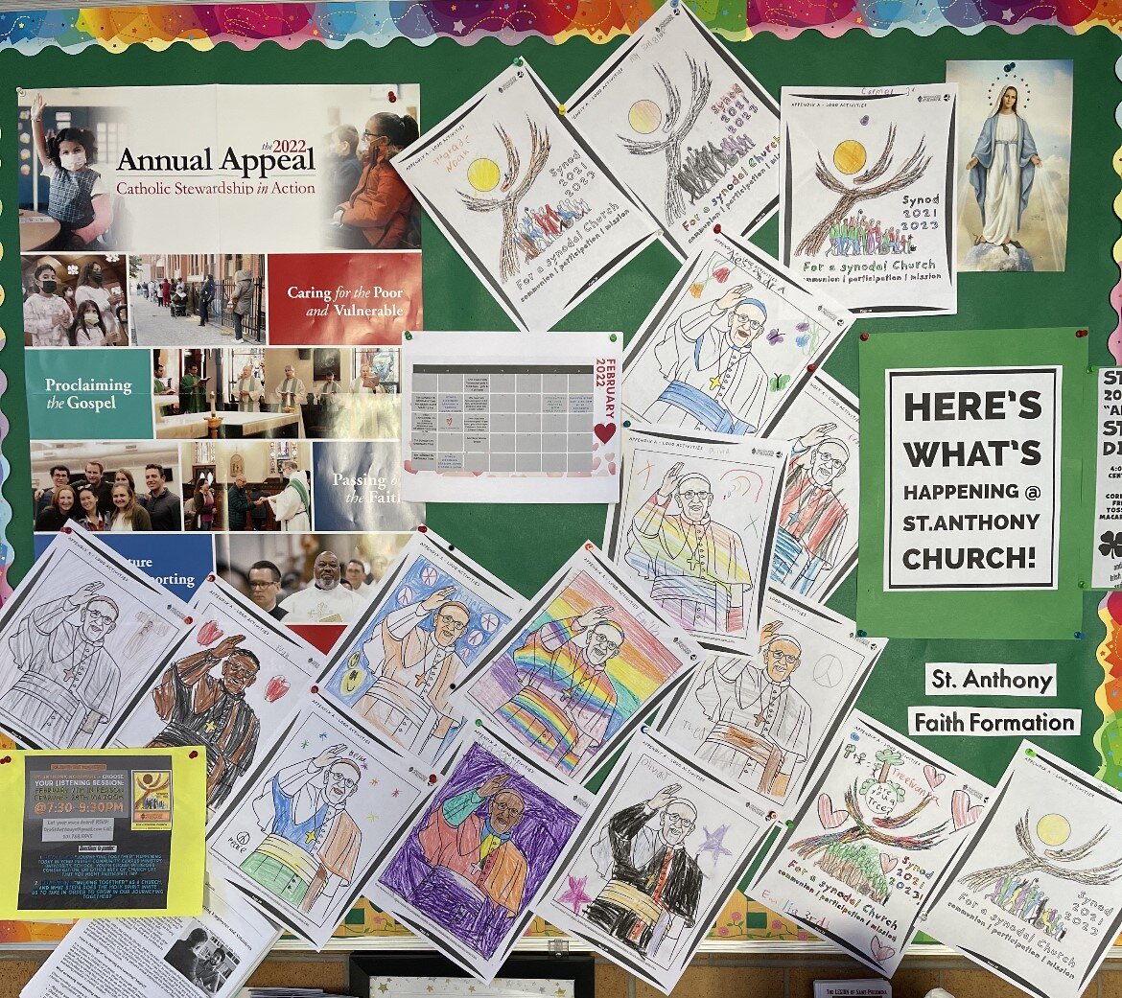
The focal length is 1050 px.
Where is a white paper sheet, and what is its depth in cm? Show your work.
Location: (524, 199)
Endpoints: (456, 110), (594, 290)
Span in the image = √((594 − 456)² + (290 − 110)²) = 227 px
Physical span ≈ 28.5 cm
Distance from the camera = focal length × physical span / span in the image = 1050 × 28.5 / 227 = 131.8 cm
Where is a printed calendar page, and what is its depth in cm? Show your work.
Location: (512, 417)
Endpoints: (404, 417), (618, 417)
Span in the image = 618 − 404 = 214 px
Physical span ≈ 27.2 cm
Distance from the camera = focal length × physical span / span in the image = 1050 × 27.2 / 214 = 133.5 cm
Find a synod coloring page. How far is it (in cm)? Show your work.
Location: (870, 841)
Endpoints: (820, 936), (922, 749)
Span in the image = √((922 − 820)² + (936 − 749)²) = 213 px
Physical span ≈ 27.6 cm
Distance from the camera = focal length × physical span / span in the image = 1050 × 27.6 / 213 = 136.1 cm
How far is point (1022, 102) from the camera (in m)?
1.308
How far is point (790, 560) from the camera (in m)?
1.356
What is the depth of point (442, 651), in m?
1.359
